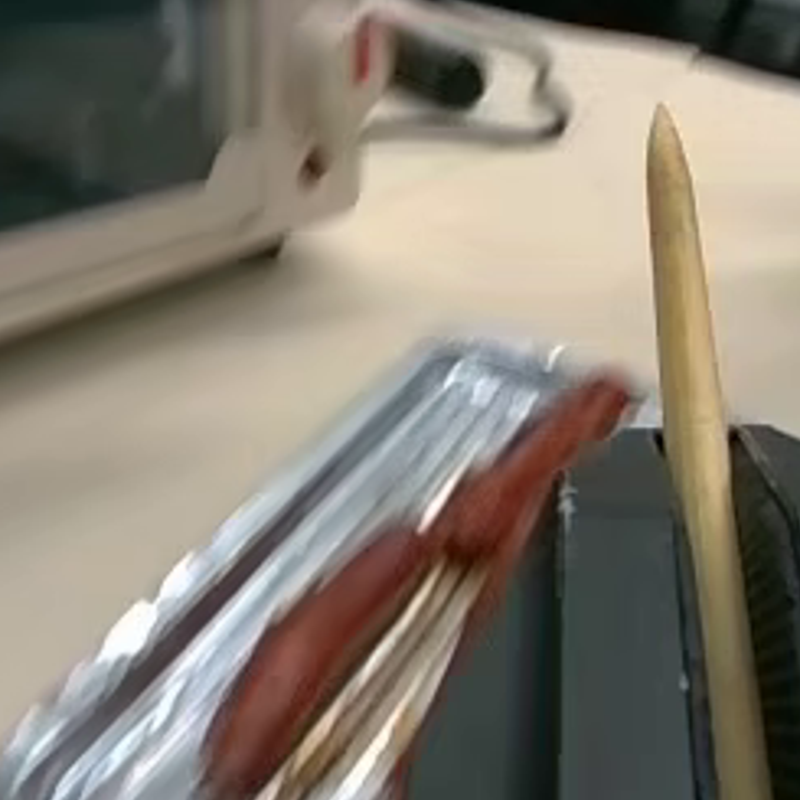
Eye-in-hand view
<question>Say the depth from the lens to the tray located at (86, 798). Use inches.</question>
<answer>Close to 9.0 in.</answer>
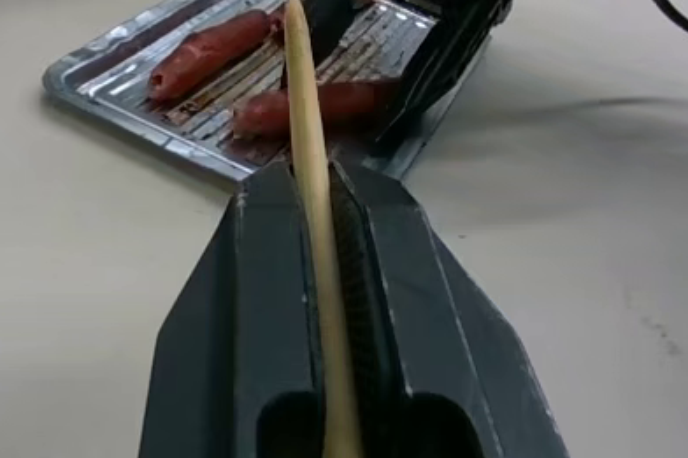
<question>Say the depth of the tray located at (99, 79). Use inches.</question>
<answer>Close to 10.7 in.</answer>
